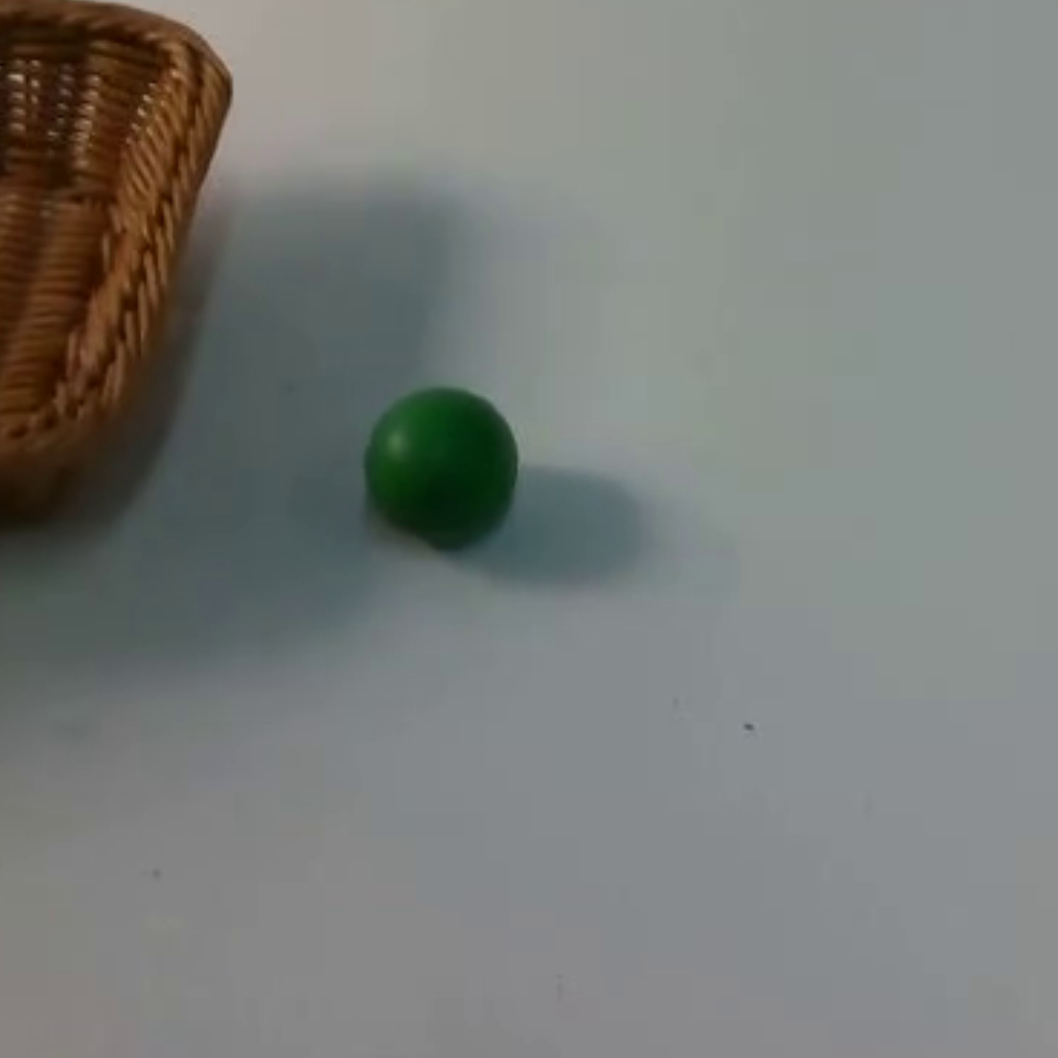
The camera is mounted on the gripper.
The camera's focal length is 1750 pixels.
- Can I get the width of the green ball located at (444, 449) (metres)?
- About 0.04 metres.
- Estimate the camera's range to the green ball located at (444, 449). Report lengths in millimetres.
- About 487 millimetres.
